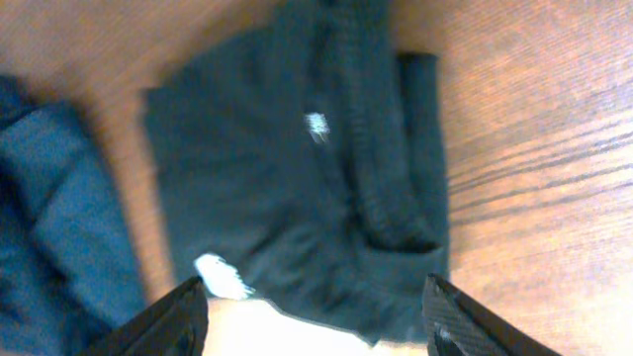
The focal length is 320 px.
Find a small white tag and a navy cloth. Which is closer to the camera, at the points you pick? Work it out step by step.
Small white tag: at (219, 273), depth ≈ 20.2 cm
Navy cloth: at (71, 287), depth ≈ 27.0 cm
Depths: 20.2 < 27.0
Answer: small white tag
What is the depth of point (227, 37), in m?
0.194
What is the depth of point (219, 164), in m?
0.187
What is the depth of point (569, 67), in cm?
14.7
